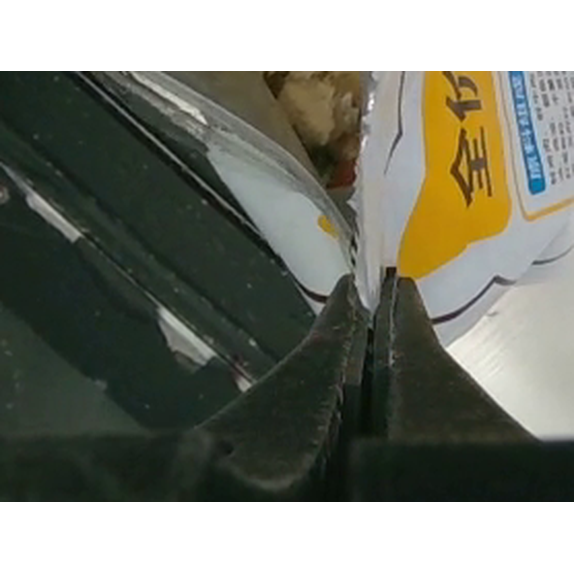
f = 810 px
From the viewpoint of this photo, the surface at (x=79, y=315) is 47.4 cm away.
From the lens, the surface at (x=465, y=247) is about 17.9 cm away.
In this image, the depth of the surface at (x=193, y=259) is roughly 45.0 cm.
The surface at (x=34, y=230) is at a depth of 46.8 cm.
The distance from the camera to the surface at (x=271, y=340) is 45.0 cm.
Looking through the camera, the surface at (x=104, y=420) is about 48.7 cm away.
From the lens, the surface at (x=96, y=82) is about 44.0 cm away.
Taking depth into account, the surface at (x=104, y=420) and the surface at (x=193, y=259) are 10.9 cm apart.
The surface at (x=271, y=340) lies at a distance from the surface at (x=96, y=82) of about 16.6 cm.
